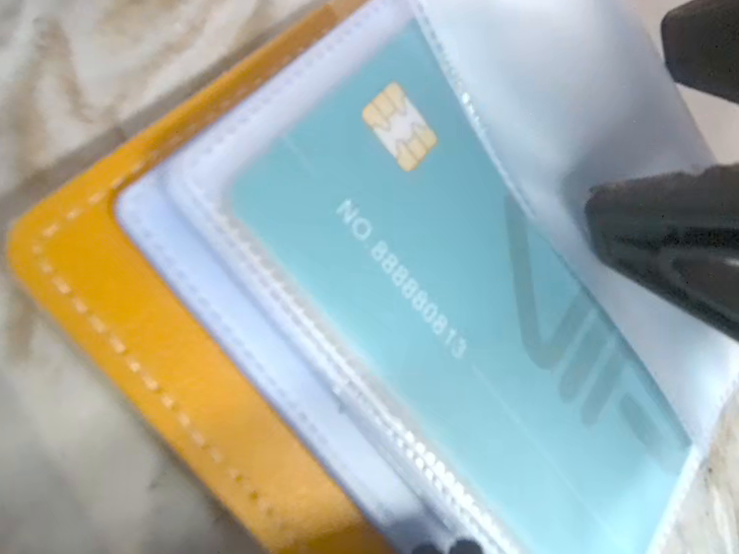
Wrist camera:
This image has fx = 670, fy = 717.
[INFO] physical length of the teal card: 0.088 m
